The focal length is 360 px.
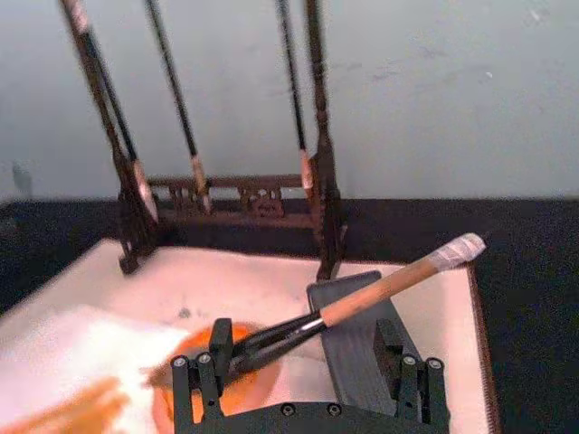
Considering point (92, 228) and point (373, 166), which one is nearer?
point (373, 166)

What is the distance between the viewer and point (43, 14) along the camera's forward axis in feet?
1.774

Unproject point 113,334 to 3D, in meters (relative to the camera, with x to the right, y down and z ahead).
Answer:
(-0.172, 0.116, 0.350)

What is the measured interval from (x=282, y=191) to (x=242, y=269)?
0.189 m

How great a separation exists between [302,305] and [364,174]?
0.234m

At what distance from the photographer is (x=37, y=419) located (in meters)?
0.278

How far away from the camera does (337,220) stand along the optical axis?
37.0 cm

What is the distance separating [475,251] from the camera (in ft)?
0.732

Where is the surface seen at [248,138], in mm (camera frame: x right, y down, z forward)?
(-59, -118, 536)

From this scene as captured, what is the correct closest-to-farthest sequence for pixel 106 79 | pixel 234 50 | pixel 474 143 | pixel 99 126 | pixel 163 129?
pixel 106 79, pixel 474 143, pixel 234 50, pixel 163 129, pixel 99 126

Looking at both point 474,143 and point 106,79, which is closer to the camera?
point 106,79

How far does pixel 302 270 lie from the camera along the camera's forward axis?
0.392 meters

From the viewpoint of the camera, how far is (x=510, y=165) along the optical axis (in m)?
0.435

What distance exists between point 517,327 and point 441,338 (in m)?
0.061

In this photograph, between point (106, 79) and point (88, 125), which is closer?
point (106, 79)

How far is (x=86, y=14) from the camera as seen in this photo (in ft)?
1.697

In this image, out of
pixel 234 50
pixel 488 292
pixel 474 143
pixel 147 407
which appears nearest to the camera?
pixel 147 407

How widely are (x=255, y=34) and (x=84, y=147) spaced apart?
406 millimetres

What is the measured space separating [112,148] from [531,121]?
0.484 m

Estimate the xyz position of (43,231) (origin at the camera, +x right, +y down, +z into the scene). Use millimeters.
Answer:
(-425, 24, 616)

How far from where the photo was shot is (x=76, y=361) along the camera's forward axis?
32.8 cm

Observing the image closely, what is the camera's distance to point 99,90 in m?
0.378

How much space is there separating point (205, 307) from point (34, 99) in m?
0.550
